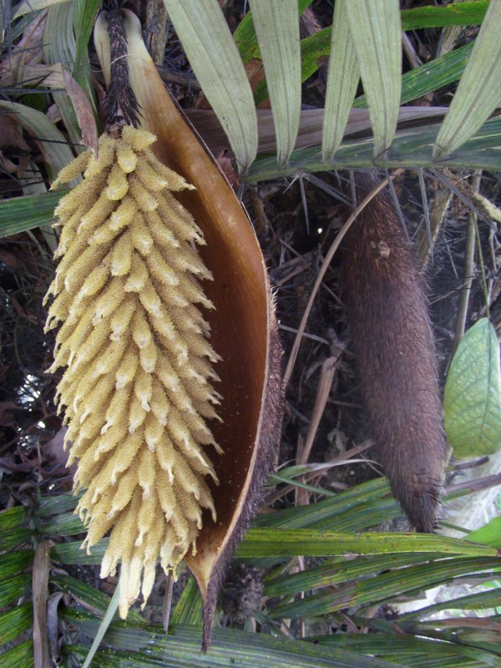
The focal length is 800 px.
the dried palm sheath @ (158, 342) end-to-end length (centimetres): 40.4
viewer distance to the yellow flower spike @ (123, 490) (centimetres): 49.8
the dried palm sheath @ (158, 342) depth (centimetres): 51.0
breadth of the yellow flower spike @ (123, 490) (centimetres): 1.0
